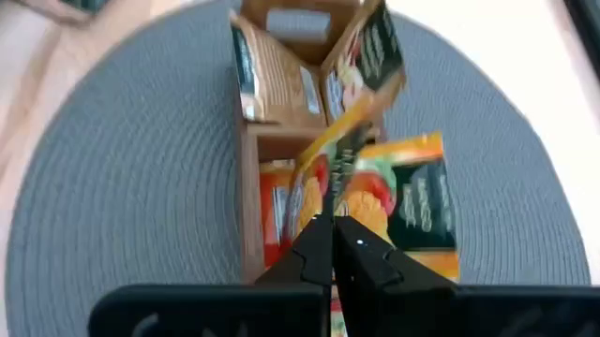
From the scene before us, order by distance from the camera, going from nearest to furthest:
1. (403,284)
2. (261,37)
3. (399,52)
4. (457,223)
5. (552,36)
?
(403,284) → (399,52) → (261,37) → (457,223) → (552,36)

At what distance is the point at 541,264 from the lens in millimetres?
218

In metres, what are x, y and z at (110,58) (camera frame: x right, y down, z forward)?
(-0.125, -0.073, 0.197)

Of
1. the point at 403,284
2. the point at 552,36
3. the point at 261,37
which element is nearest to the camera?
the point at 403,284

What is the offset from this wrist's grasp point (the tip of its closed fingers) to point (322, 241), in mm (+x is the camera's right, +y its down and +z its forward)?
(-5, 0, -29)

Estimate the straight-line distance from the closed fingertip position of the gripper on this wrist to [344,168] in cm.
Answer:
3.6

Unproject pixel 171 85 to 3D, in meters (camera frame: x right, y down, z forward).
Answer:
(-0.086, -0.056, 0.200)

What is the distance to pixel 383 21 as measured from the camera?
15.6 cm

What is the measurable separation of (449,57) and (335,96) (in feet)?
0.539

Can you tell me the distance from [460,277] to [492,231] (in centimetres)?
4.7

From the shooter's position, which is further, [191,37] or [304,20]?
[191,37]

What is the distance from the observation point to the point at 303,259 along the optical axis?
0.069 metres

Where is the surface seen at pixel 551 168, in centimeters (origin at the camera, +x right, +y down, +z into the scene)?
(21.6, -0.2, 26.0)

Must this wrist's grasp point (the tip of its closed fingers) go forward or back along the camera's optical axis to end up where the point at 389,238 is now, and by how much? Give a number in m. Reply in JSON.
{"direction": "forward", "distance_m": 0.021}

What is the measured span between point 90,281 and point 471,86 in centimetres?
31.2

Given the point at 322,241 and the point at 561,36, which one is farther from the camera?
the point at 561,36

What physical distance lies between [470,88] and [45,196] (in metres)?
0.318

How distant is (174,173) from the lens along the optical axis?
17.9cm

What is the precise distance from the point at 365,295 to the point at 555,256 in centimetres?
23.7

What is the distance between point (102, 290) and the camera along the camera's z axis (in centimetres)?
14.8

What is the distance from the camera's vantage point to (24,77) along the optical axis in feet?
0.590

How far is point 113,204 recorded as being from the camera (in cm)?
16.4

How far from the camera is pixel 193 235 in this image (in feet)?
0.552

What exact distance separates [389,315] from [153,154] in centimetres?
16.6

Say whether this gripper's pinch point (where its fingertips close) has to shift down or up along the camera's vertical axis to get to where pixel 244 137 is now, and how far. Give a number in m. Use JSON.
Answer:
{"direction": "up", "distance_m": 0.034}

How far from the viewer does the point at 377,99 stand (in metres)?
0.150

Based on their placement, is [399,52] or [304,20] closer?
[399,52]
